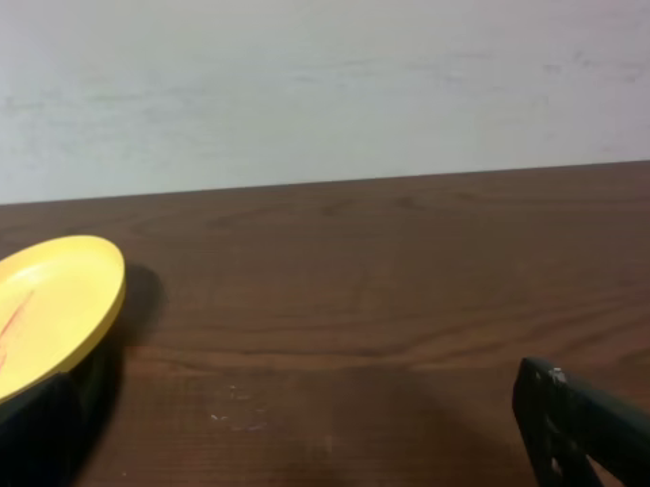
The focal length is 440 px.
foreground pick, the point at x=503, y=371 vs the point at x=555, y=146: point at x=503, y=371
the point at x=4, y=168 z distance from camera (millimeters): 584
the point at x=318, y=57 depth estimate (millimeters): 542
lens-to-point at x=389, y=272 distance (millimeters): 430
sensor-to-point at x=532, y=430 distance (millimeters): 93
